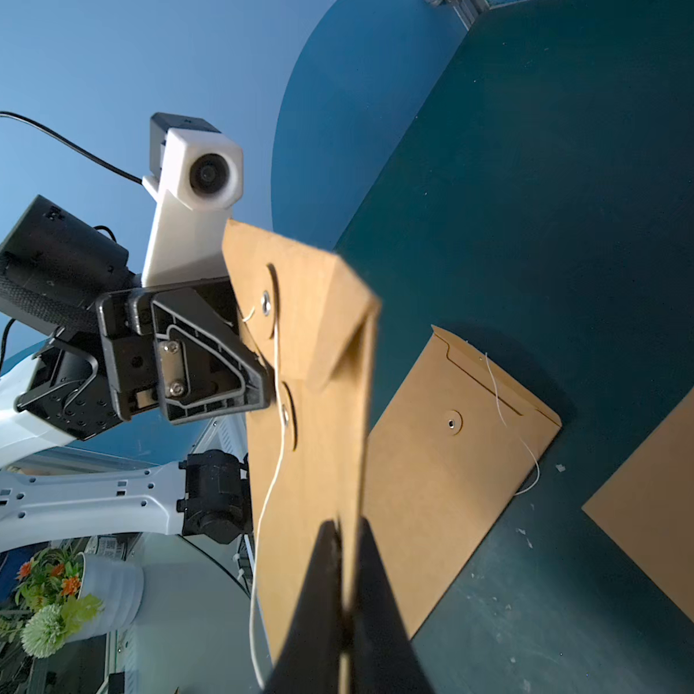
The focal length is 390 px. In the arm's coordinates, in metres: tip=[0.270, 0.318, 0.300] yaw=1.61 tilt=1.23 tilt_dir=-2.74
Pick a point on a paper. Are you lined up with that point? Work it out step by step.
Paper: at (309, 481)
Spot straight below the gripper: (640, 595)
Gap right in the image ≈ -0.022 m
Gap up in the image ≈ 0.020 m
Image right, in the arm's axes = (cos(yaw), sin(yaw)) = (cos(1.61), sin(1.61)) = (-0.039, 0.999)
Image up, in the arm's axes = (-sin(yaw), cos(yaw)) = (-0.999, -0.039)
Move = gap right · image right + gap up · image up = -0.022 · (-0.039, 0.999) + 0.020 · (-0.999, -0.039) = (-0.019, -0.023) m
Goal = tip + move = (0.270, 0.318) + (-0.019, -0.023) = (0.251, 0.295) m
Distance to move = √((-0.019)² + (-0.023)²) = 0.030 m
Lined up (within 0.02 m)? 0.030 ≥ 0.02, so no
